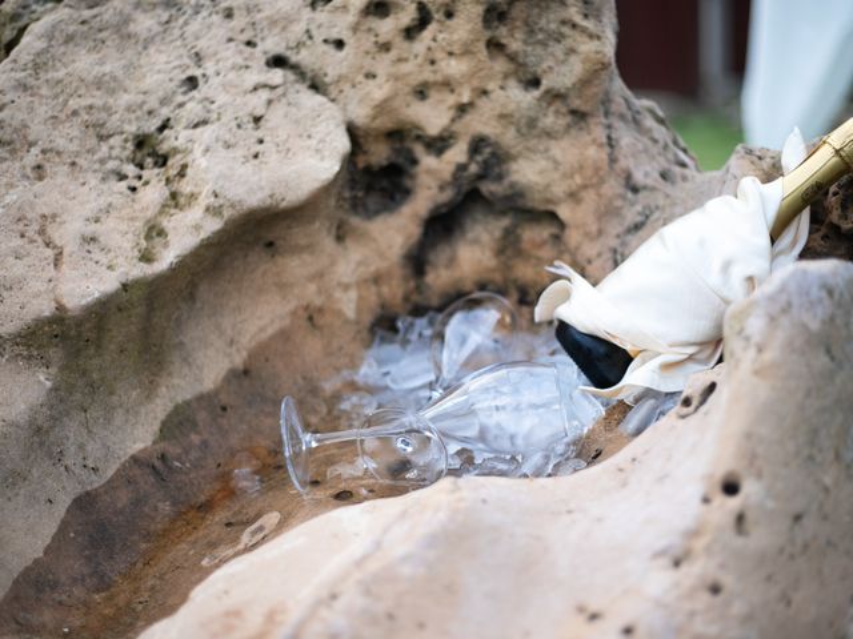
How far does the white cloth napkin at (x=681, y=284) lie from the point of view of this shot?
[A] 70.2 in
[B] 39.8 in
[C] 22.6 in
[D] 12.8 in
[B] 39.8 in

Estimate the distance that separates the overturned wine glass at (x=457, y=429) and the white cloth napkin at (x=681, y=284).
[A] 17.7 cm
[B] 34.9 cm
[A] 17.7 cm

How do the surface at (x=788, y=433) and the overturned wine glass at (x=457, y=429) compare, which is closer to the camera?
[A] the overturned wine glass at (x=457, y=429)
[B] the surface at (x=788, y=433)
[B] the surface at (x=788, y=433)

